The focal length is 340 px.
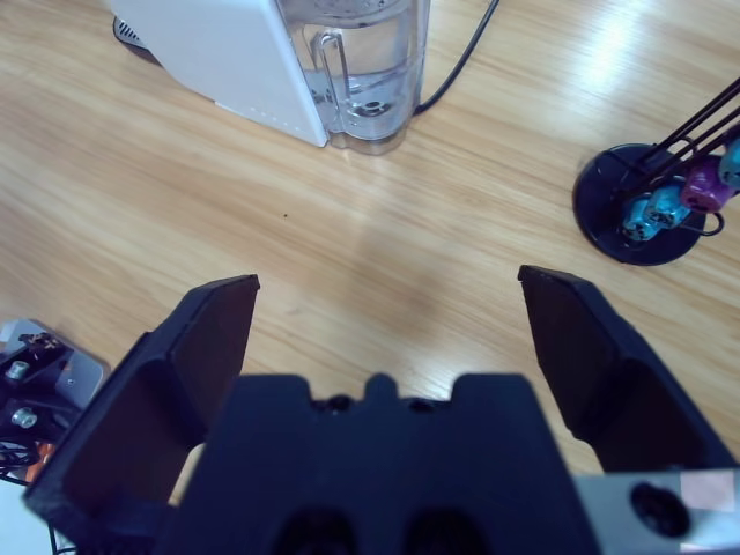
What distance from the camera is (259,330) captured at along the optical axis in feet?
1.012

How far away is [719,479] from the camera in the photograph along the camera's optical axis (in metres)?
0.046

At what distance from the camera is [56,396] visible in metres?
0.300

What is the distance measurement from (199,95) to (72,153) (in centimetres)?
14.7

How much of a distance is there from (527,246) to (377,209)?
0.138 m

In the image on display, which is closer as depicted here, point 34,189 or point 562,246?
point 562,246

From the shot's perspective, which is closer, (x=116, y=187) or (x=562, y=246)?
(x=562, y=246)

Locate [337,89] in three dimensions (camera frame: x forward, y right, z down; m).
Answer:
(0.251, -0.031, -0.149)

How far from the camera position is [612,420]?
0.255ft

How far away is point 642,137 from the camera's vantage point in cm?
31.0

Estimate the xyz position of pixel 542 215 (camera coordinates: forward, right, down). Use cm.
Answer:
(30.6, 14.5, -6.9)

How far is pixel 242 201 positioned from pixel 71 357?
0.211 metres

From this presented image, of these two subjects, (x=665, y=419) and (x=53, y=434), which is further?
(x=53, y=434)

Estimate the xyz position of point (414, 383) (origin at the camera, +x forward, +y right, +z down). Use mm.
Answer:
(292, 30, 76)

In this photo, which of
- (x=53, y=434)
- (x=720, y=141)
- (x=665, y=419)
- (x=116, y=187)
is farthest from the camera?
(x=116, y=187)

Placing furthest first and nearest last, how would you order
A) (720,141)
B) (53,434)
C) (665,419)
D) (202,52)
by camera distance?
(53,434), (202,52), (720,141), (665,419)

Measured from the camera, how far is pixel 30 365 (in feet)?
0.941

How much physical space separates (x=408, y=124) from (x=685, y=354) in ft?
1.014

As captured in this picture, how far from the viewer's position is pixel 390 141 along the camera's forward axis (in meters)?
0.313

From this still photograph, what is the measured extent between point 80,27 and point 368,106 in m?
0.389

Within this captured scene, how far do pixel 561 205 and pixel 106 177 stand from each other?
0.440 metres

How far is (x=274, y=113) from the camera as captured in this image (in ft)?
1.001

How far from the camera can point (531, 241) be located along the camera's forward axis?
0.304 m
